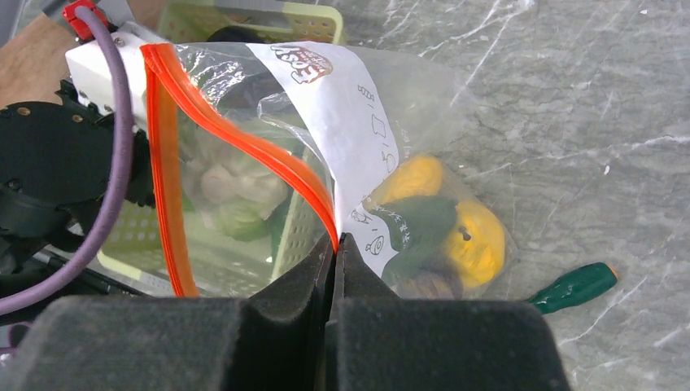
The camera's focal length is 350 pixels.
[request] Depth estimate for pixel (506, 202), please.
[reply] 34.4 cm
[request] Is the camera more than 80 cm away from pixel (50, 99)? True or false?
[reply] false
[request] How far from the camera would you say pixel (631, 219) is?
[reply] 31.4 cm
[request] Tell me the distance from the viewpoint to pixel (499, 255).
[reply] 30.4 cm
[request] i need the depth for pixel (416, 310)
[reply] 3.3 cm
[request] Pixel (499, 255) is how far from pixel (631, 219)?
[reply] 12.9 cm
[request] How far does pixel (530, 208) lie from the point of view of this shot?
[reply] 33.7 cm
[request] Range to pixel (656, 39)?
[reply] 32.3 cm
